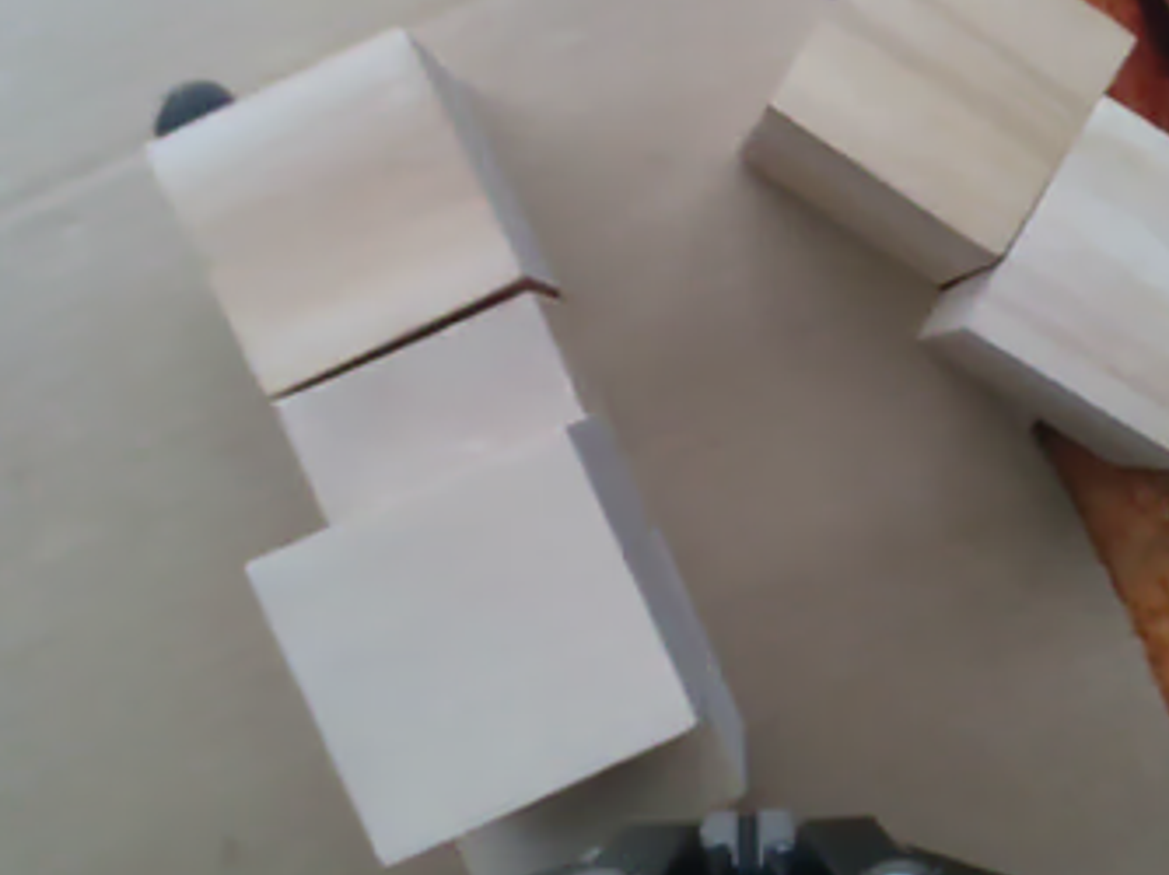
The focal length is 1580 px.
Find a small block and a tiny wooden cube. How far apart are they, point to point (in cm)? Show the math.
Small block: pixel (1121, 327), depth ≈ 34.0 cm
Tiny wooden cube: pixel (334, 190), depth ≈ 33.3 cm
Difference across the image ≈ 17.0 cm
Depth difference = 34.0 - 33.3 = 0.7 cm
Straight-line distance = √(difference across the image² + depth difference²) = √(17.0² + 0.7²) = 17.0 cm
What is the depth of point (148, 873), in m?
0.398
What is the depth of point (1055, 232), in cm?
33.9
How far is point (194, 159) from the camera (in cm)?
33.2
